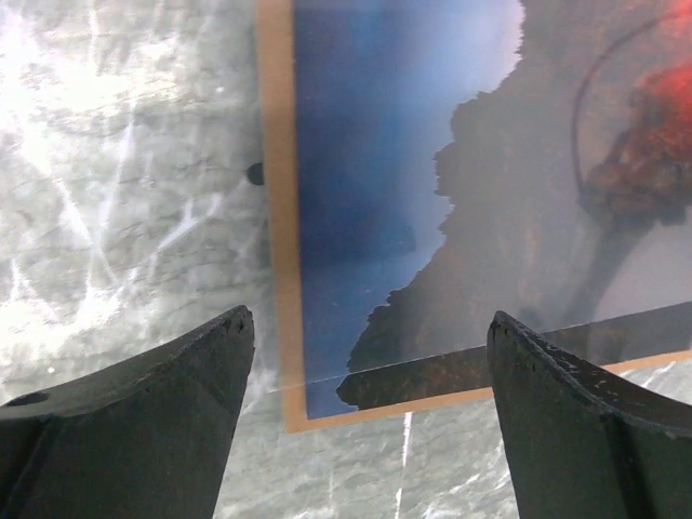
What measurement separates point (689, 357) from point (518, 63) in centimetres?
19.3

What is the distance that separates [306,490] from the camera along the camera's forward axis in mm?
218

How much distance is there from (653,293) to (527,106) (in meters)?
0.121

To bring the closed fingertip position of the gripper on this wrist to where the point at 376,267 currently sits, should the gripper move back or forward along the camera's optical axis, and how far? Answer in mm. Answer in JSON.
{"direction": "forward", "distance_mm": 25}

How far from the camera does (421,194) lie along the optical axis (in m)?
0.166

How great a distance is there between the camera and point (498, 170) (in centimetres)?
16.9

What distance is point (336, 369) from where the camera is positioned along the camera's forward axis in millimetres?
188

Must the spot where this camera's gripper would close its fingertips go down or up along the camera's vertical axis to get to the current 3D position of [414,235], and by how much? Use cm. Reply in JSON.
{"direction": "up", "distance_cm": 2.7}

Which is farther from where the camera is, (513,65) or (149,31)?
(513,65)

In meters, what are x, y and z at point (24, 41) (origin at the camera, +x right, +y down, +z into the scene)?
(-0.083, -0.057, 0.129)

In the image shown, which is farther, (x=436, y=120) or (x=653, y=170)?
(x=653, y=170)

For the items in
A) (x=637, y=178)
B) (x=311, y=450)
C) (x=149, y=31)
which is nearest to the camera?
(x=149, y=31)

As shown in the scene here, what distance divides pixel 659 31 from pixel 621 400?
0.153 m

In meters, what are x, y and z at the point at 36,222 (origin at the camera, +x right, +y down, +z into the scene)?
(-0.092, -0.011, 0.148)

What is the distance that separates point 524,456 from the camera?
10.3 centimetres

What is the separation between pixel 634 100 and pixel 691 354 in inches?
5.96

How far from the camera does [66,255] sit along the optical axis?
154 millimetres

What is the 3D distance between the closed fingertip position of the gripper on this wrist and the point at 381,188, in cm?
4.5

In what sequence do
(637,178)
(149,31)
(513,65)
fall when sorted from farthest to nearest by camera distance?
(637,178), (513,65), (149,31)

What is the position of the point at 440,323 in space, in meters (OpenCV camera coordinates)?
(0.040, 0.027, 0.190)

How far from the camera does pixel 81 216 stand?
0.150 metres

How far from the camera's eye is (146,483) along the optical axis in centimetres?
8.7

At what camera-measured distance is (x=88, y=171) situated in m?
0.145

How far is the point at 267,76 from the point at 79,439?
0.109 m

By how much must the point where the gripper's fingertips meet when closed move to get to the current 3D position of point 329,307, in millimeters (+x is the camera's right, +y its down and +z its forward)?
(-14, 0, 28)

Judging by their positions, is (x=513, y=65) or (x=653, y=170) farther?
(x=653, y=170)

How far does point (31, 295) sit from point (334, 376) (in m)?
0.107
